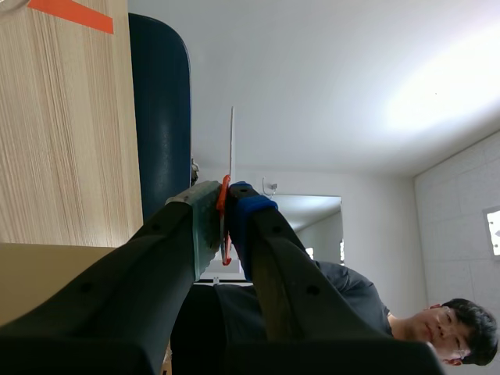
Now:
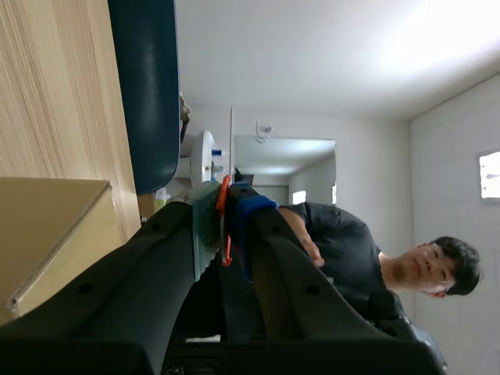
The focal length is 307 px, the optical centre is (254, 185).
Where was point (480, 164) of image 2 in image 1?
[488, 221]
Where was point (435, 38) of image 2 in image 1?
[430, 103]
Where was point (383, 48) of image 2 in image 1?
[383, 112]
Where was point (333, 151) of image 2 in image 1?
[339, 207]
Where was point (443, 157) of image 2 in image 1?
[450, 213]
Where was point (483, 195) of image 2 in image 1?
[496, 253]
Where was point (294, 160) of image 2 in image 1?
[300, 216]
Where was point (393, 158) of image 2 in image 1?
[399, 215]
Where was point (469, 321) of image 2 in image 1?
out of view
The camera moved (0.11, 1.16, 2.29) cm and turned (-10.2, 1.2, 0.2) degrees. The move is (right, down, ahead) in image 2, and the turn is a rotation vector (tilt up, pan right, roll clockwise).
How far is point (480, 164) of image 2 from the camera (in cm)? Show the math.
Same point in image 1: (488, 221)
Lens distortion: small
Without the rotation = (488, 221) rotated by (10.2, -1.2, -0.2) degrees = (477, 165)
Shift in x = 477 − 480 = -3 px, too small to triangulate
Estimated depth ≈ 191.4 cm
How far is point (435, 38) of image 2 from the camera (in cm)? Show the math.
Same point in image 1: (430, 103)
Lens distortion: small
Without the rotation = (430, 103) rotated by (10.2, -1.2, -0.2) degrees = (433, 42)
Shift in y = 42 − 38 = 4 px, too small to triangulate
Estimated depth ≈ 154.1 cm
